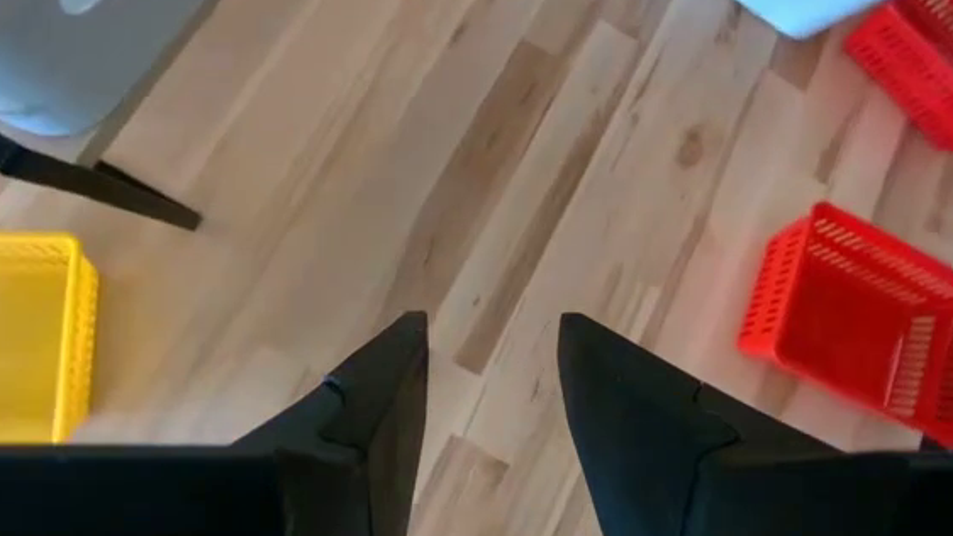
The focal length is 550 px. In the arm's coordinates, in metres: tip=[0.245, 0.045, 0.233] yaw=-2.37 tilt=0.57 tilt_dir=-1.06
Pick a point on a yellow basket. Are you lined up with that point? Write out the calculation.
Yellow basket: at (2, 287)
Where the gripper would land: (406, 351)
Error right in the picture ≈ -0.237 m
Error up in the picture ≈ 0.036 m
Picture right, in the arm's axes = (cos(yaw), sin(yaw)) = (cos(-2.37), sin(-2.37)) = (-0.717, -0.697)
Picture up, in the arm's axes = (-sin(yaw), cos(yaw)) = (0.697, -0.717)
Move = error right · picture right + error up · picture up = -0.237 · (-0.717, -0.697) + 0.036 · (0.697, -0.717) = (0.195, 0.139) m
New position = tip + move = (0.245, 0.045) + (0.195, 0.139) = (0.440, 0.184) m
Length of the move = √(0.195² + 0.139²) = 0.239 m
Lined up (within 0.02 m)? 0.239 ≥ 0.02, so no
